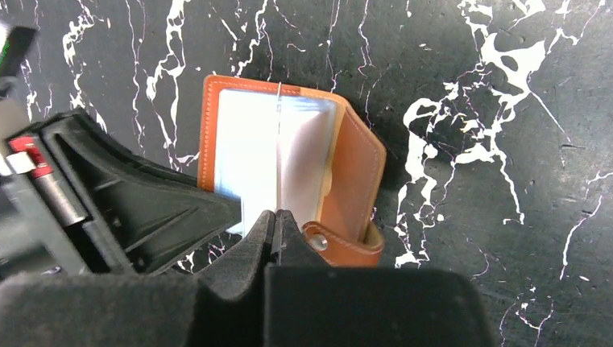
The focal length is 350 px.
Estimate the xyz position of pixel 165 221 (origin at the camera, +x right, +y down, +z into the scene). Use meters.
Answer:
(-0.085, 0.029, 0.206)

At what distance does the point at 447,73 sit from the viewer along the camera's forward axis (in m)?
0.189

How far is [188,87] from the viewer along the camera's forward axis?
27.0cm

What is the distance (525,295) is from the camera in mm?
214

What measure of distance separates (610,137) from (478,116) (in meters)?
0.057

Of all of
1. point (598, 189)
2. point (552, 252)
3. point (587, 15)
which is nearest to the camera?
point (587, 15)

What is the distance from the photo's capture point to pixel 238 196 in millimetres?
214

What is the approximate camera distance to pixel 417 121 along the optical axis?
205 millimetres

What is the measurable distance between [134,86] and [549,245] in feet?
1.057

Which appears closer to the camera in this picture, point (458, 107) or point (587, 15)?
point (587, 15)

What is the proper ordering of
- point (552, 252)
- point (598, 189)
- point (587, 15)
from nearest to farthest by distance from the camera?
point (587, 15)
point (598, 189)
point (552, 252)

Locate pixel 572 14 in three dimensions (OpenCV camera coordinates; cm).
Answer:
(11.9, -7.1, 15.9)

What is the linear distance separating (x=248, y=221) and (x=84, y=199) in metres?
0.092

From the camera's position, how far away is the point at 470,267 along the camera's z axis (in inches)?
8.75

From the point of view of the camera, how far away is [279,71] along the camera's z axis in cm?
23.2

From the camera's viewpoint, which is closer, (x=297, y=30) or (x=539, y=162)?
(x=539, y=162)

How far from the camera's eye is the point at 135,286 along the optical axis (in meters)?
0.032

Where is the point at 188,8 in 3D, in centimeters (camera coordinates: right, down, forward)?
(-8.4, -11.7, 24.5)

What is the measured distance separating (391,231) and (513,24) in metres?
0.136

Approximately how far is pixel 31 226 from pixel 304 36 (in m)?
0.181

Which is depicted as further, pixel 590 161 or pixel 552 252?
pixel 552 252

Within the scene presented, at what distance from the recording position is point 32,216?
0.162 metres

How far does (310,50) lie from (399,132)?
0.074m
